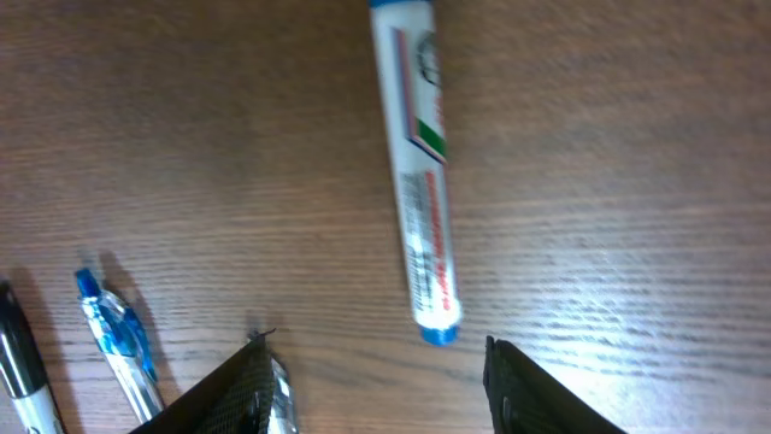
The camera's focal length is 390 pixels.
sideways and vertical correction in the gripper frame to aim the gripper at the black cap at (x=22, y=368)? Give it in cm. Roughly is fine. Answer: left 16, down 6
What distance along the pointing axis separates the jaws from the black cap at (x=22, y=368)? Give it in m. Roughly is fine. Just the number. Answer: 0.05
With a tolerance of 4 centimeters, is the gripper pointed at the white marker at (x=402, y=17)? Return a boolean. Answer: False
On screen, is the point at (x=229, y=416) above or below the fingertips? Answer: Below
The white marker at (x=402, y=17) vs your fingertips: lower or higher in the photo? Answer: Higher
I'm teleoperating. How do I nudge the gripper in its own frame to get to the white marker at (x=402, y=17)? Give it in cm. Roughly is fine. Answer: right 1, up 8, forward 4
